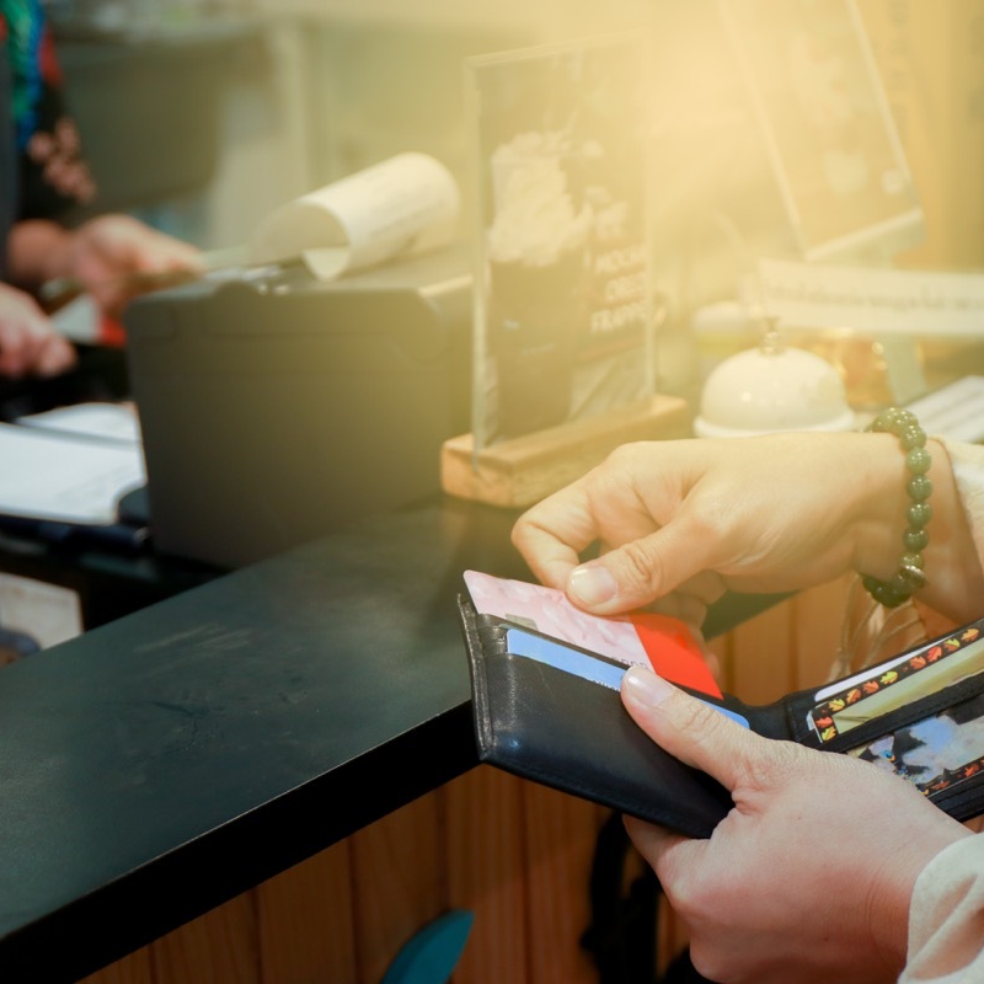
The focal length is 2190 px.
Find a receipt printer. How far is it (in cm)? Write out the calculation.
Location: (295, 400)
Opposite edges: (148, 471), (469, 317)
Apparent size = sqrt((469 - 148)^2 + (471 - 317)^2) = 356 px
Physical size: about 15.3 cm
Distance = focal length * physical size / apparent size = 2190 * 15.3 / 356 = 94.1 cm
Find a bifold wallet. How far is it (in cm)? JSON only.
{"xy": [878, 712], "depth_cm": 75.6}
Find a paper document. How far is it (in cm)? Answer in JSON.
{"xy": [980, 407], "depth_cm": 104.1}
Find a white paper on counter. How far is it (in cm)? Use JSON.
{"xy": [892, 301], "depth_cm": 104.8}
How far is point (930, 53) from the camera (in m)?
1.152
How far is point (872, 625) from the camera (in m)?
0.878
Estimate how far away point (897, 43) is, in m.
1.144
